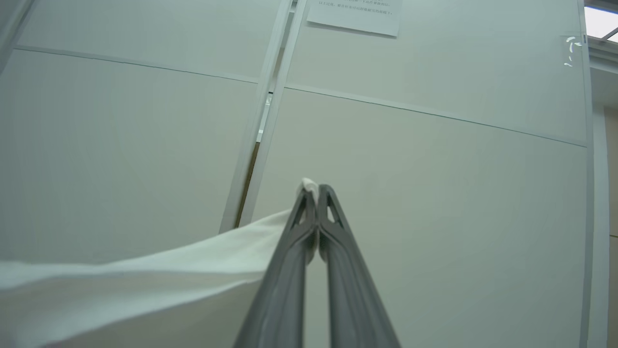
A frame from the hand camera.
- measured distance the spot at <155, 238> to the spot at <78, 14> (cm): 86.5
- measured distance the spot at <199, 88> to the spot at <206, 153> (cm): 21.6
- measured distance the spot at <57, 188> to the spot at <272, 135> (cm): 67.4
- the spot at <206, 153> camera depth (cm): 70.5
- depth reading for the spot at <78, 14> (cm): 79.9
